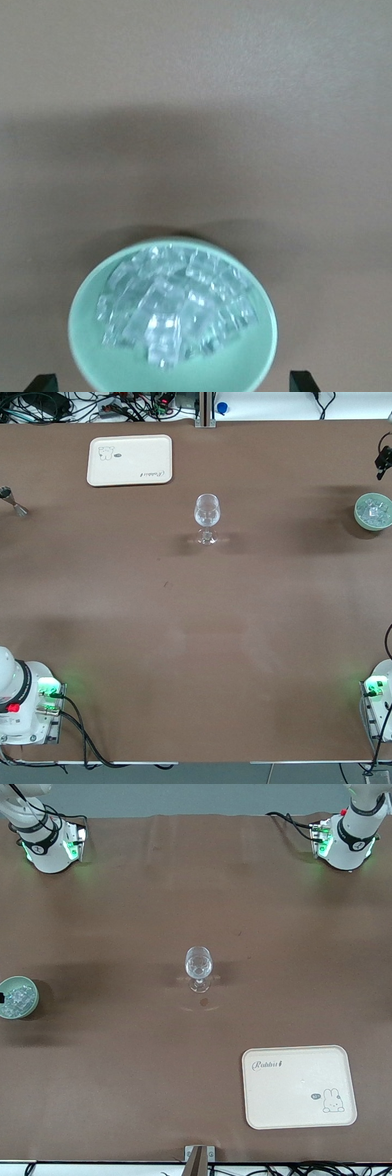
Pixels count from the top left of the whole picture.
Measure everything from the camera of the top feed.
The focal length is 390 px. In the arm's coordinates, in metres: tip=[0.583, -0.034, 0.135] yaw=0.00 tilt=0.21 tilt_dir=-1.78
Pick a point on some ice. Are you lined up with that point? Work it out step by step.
Ice: at (173, 306)
Going straight down, the gripper lands at: (189, 276)
Offset right in the image ≈ -0.012 m
Offset up in the image ≈ -0.025 m
Image right, in the arm's axes = (cos(yaw), sin(yaw)) = (cos(0.00), sin(0.00)) = (1.000, 0.000)
Image up, in the arm's axes = (-sin(yaw), cos(yaw)) = (0.000, 1.000)
Move = offset right * image right + offset up * image up = -0.012 * (1.000, 0.000) + (-0.025) * (0.000, 1.000) = (-0.012, -0.025) m
Target = tip + move = (0.583, -0.034) + (-0.012, -0.025) = (0.571, -0.059) m
Distance to move = sqrt((-0.012)^2 + (-0.025)^2) = 0.028 m
Lined up (within 0.02 m)? 0.028 >= 0.02, so no
